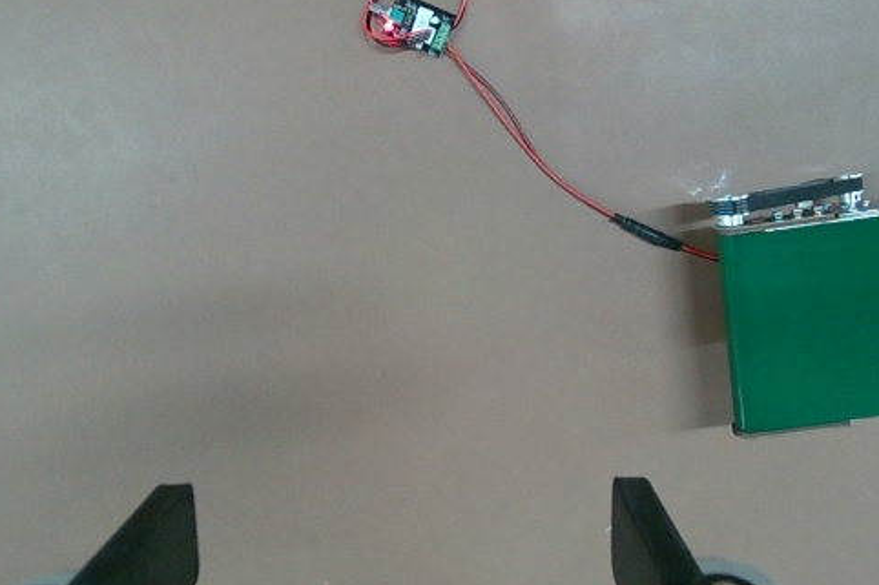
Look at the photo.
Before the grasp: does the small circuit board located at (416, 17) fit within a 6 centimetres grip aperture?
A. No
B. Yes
B.
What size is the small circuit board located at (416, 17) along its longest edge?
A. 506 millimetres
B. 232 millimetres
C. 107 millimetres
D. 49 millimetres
D.
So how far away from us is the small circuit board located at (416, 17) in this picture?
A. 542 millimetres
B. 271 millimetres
A.
